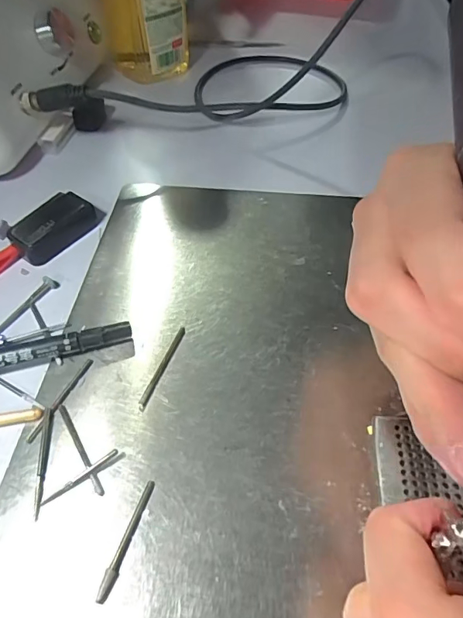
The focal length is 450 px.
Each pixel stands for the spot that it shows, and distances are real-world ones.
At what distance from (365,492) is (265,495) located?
0.126ft

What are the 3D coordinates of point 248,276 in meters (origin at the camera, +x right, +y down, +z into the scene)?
(0.010, -0.019, 0.253)

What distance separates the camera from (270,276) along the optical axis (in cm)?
25.3

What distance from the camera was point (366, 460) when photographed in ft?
0.633

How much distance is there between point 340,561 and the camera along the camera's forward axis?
0.172m

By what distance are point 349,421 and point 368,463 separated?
18 mm

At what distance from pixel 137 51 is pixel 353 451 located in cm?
35.8

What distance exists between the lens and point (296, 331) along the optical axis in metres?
0.230

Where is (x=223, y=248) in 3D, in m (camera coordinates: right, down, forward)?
(-0.005, -0.036, 0.262)

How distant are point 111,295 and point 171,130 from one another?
165 millimetres

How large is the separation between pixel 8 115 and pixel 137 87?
143mm

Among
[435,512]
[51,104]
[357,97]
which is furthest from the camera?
[357,97]

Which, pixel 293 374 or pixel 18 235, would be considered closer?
pixel 293 374

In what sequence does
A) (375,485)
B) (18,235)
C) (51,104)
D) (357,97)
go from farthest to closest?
(357,97)
(51,104)
(18,235)
(375,485)

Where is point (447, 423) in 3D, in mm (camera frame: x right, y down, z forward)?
(58, 30, 128)

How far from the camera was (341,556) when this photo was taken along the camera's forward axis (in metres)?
0.173

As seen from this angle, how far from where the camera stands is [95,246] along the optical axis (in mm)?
262

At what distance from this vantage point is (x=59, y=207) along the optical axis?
0.845 feet

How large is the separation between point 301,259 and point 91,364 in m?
0.128

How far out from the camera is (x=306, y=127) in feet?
1.110

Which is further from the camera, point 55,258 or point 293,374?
point 55,258

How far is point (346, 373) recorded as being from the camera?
0.215m

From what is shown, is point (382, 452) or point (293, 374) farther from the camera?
point (293, 374)
